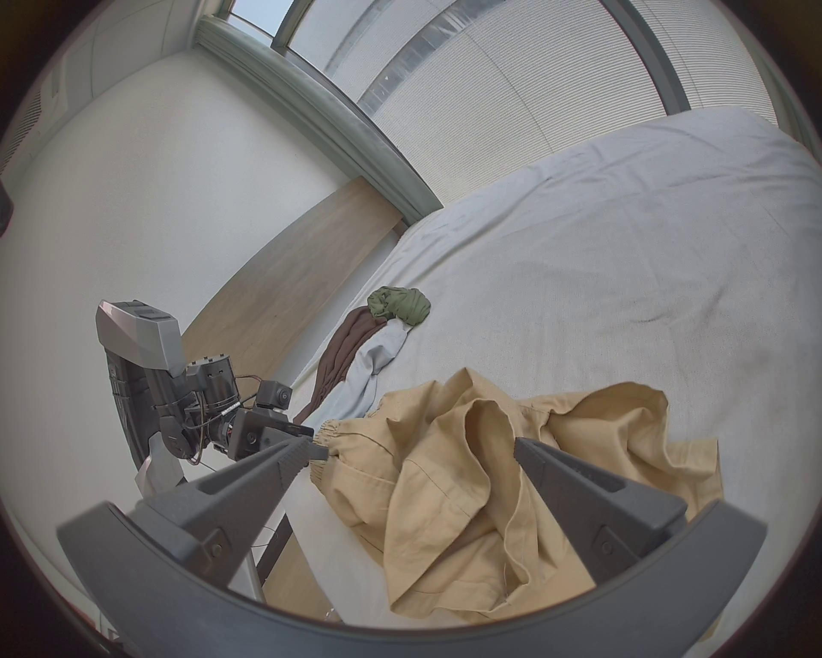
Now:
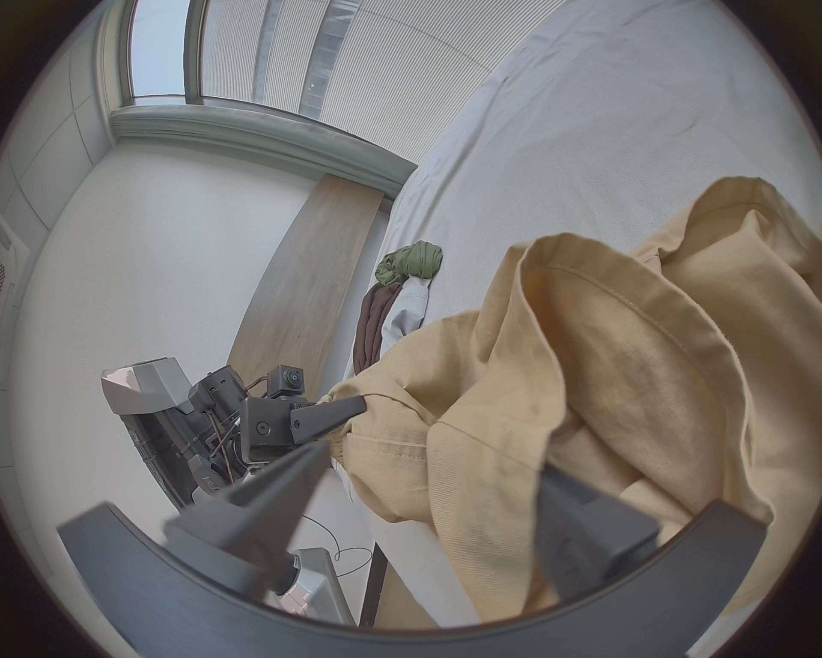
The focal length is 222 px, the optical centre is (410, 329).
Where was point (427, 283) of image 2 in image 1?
[407, 329]
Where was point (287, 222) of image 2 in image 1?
[307, 205]
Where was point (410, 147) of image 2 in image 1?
[443, 186]
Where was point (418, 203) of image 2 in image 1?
[428, 247]
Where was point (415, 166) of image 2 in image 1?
[440, 206]
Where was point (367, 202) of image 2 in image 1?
[385, 218]
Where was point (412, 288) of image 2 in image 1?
[395, 329]
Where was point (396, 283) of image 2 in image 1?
[383, 318]
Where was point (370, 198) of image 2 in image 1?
[389, 216]
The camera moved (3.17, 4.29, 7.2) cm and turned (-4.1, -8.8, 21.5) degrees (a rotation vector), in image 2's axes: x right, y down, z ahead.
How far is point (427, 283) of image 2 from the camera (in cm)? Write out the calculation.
In image 1: (407, 329)
Lens distortion: small
Corrected for the turn = (407, 329) rotated by (4.1, 8.8, -21.5) degrees = (438, 308)
Parallax in y = 308 − 283 = 25 px
Pixels from centre = 308 − 329 = -21 px
Depth = (focal length × move down − pixels from centre × move ahead) / parallax = (222 × 4.29 − (-21) × 7.2) / 25 = (952.38 − (-151.2)) / 25 = 1103.58 / 25 = 44.1 cm
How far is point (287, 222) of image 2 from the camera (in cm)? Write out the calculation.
In image 1: (307, 205)
Lens distortion: too large to triangulate
Depth ≈ 103.4 cm
